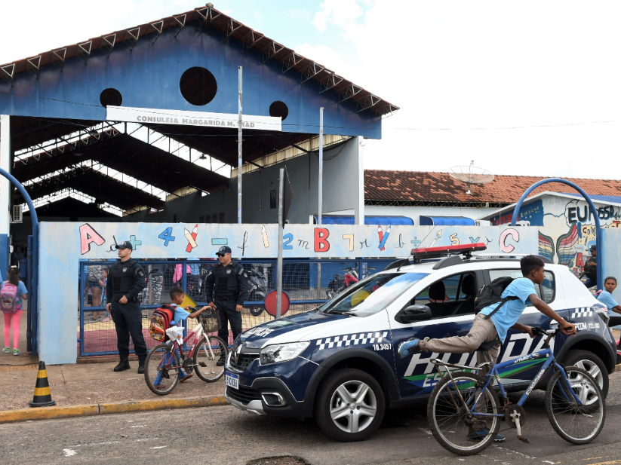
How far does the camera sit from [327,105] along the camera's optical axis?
23766 millimetres

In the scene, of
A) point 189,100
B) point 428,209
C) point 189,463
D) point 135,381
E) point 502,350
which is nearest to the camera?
point 189,463

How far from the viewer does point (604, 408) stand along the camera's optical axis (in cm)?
588

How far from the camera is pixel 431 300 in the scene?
264 inches

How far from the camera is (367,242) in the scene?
12649mm

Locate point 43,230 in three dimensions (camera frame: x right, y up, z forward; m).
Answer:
(-4.52, 0.04, 10.39)

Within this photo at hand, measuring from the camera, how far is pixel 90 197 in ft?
171

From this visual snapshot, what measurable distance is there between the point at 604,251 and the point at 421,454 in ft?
40.6

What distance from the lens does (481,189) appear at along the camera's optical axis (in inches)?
1508

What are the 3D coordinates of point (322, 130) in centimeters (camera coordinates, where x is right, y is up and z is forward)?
(45, 385, 2337)

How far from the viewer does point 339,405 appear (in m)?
5.81

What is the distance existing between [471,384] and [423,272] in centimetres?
146

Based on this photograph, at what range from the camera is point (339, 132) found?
24026 millimetres

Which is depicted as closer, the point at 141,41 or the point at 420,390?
the point at 420,390

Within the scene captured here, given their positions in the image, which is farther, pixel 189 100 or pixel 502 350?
pixel 189 100

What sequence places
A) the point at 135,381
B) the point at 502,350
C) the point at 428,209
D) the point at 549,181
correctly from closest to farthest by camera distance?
the point at 502,350
the point at 135,381
the point at 549,181
the point at 428,209

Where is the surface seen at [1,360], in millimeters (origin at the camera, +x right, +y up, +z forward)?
(-5373, -2233, 10673)

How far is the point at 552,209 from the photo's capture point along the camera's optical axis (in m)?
25.5

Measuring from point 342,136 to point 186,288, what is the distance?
1571 centimetres

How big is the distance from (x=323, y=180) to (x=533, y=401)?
21.0 m

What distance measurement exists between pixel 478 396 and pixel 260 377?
1972 mm

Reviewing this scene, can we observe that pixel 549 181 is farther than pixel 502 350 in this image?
Yes

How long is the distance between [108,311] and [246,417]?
3932mm
